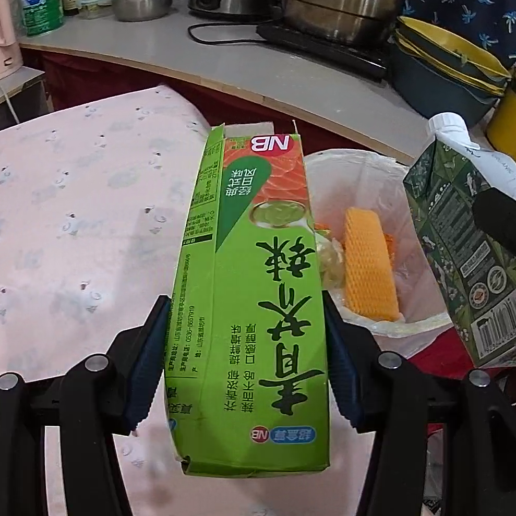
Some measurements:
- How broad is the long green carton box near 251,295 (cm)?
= 5.2
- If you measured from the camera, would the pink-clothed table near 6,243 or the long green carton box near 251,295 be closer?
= long green carton box
